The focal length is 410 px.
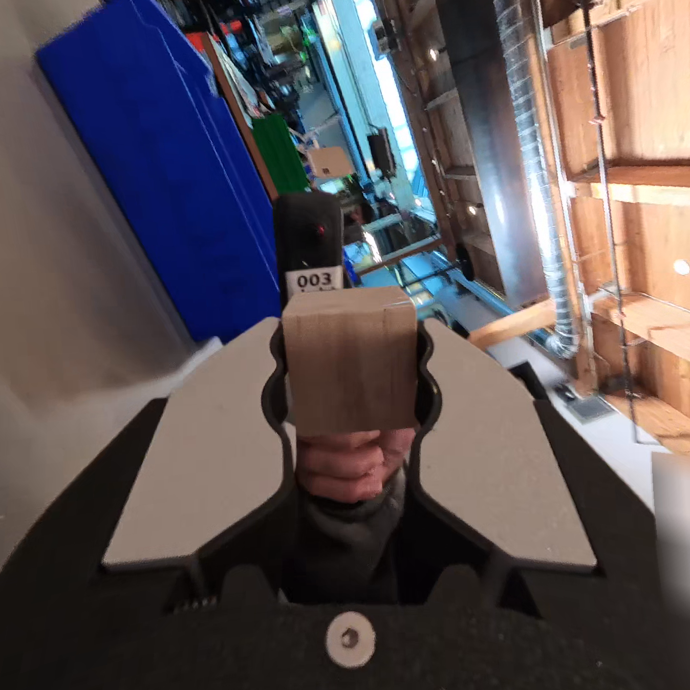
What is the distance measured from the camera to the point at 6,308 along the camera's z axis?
22.2cm

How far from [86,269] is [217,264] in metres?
0.11

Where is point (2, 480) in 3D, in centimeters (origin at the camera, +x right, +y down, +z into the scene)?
(-15.0, 5.9, 18.4)

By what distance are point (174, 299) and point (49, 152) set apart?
0.14m

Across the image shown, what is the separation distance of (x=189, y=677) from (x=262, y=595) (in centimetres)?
1.2

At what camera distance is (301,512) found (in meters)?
0.31

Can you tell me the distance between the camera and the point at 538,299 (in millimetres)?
4683

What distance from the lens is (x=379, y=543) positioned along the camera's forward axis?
1.098 ft

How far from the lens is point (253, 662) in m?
0.05

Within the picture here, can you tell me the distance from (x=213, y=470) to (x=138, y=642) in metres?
0.03

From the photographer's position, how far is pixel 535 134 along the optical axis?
11.273 feet

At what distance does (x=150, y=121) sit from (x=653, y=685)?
428 mm

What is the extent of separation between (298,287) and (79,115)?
0.25 m

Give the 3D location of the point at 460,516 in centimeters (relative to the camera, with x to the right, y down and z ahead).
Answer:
(1.9, 2.8, 6.6)

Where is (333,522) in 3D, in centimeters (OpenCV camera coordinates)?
(-0.9, 13.6, 31.1)

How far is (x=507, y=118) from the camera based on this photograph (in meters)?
3.81

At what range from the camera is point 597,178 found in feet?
11.86

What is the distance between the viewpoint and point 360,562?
0.33m
